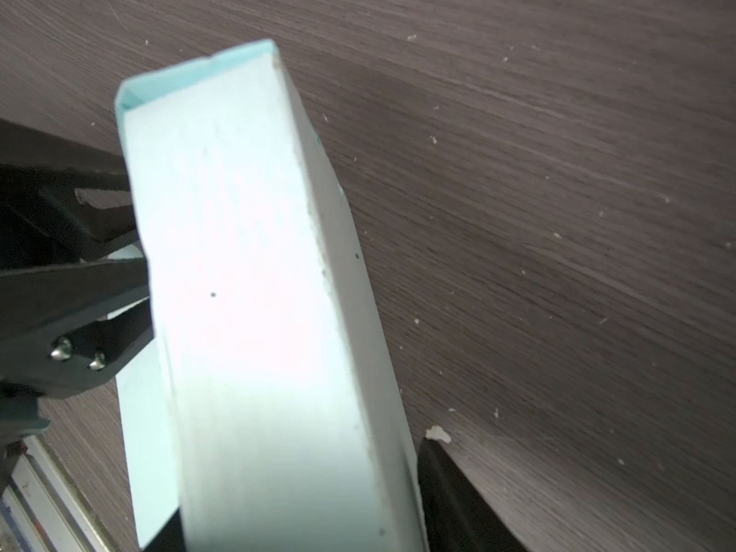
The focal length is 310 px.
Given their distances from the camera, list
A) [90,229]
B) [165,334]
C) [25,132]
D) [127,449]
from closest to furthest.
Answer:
1. [165,334]
2. [25,132]
3. [90,229]
4. [127,449]

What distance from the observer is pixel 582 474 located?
5.29 inches

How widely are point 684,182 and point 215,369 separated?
177mm

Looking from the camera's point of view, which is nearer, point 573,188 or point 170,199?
point 170,199

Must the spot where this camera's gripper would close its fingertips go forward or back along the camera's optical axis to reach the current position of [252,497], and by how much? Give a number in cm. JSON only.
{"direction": "back", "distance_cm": 3.4}

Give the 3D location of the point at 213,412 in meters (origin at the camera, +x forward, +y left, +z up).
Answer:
(0.061, 0.033, -0.027)

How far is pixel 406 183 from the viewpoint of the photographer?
159 mm

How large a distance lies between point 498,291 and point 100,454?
276mm

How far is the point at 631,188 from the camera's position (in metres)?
0.138

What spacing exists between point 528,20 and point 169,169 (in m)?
0.168

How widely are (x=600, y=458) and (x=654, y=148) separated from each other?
117mm

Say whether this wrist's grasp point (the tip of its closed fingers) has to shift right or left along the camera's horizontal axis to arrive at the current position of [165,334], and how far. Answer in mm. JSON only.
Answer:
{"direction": "left", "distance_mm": 33}

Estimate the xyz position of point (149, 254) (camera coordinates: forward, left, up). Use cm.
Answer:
(6.5, 5.0, 0.5)

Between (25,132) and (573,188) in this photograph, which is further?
(573,188)

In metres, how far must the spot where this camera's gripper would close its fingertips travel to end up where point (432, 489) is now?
0.030

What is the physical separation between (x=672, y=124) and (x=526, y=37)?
6.7cm

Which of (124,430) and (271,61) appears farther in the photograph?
(124,430)

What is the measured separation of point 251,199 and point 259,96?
21 mm

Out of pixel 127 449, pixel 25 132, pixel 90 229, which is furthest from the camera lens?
pixel 127 449

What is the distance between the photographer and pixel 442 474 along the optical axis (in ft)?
0.255

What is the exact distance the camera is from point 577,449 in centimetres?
13.5

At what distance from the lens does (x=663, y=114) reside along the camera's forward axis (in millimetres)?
137

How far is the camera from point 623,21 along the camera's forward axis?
0.468 ft

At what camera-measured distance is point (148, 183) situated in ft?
0.221

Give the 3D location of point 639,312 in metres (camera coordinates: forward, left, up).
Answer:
(0.134, -0.105, -0.013)

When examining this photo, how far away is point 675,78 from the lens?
13.7cm

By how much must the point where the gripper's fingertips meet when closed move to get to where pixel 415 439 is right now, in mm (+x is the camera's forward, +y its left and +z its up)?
(56, -34, -22)
